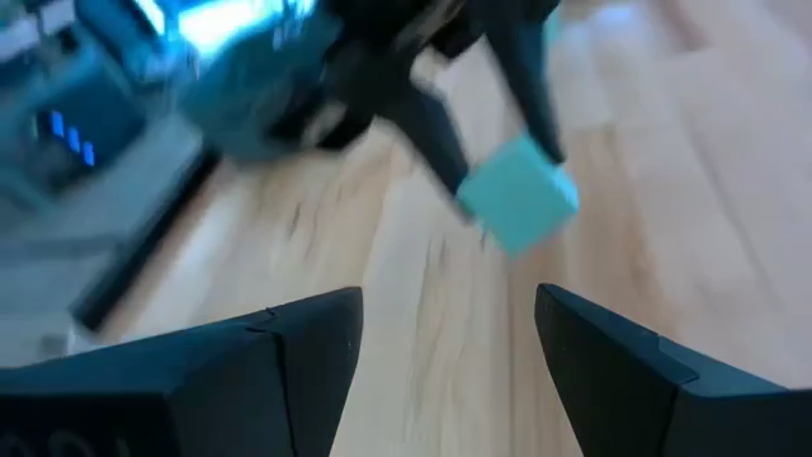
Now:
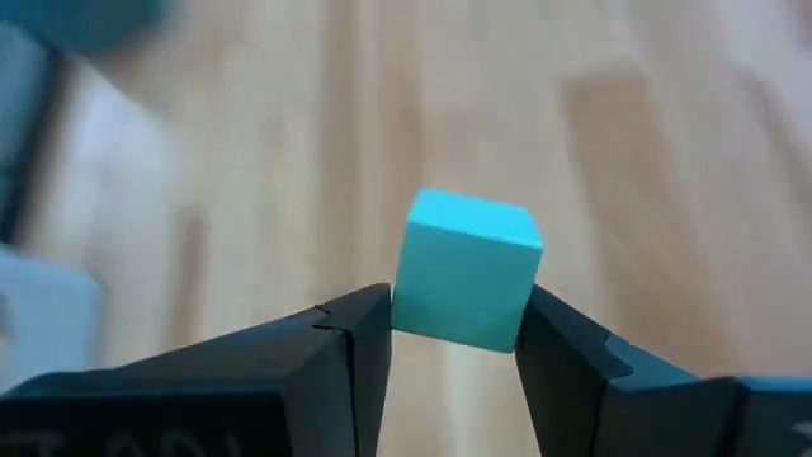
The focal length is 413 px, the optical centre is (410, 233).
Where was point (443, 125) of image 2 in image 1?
[677, 277]
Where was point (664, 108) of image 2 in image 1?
out of view
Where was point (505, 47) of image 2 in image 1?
[751, 200]
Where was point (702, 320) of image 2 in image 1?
out of view
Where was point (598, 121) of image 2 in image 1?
out of view
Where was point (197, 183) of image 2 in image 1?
hidden
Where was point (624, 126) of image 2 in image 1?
out of view
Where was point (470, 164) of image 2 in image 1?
[733, 336]
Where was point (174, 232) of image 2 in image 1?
hidden
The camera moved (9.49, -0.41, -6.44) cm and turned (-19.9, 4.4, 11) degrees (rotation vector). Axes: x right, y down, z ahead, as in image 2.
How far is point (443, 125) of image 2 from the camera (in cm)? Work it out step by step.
Match in image 1: (677, 277)
Lens distortion: small
Without the rotation = (677, 277) rotated by (19.9, -4.4, -11) degrees = (634, 84)
Shift in x = 634 - 443 = 191 px
Pixels from centre = 634 - 410 = 224 px
Depth = (focal length * move right - pixels from centre * move ahead) / shift = (413 * 9.49 - 224 * (-6.44)) / 191 = (3919.37 - (-1442.56)) / 191 = 5361.93 / 191 = 28.1 cm
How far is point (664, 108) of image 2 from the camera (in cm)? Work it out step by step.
Match in image 1: out of view, so can't triangulate
Depth ~ 23.3 cm
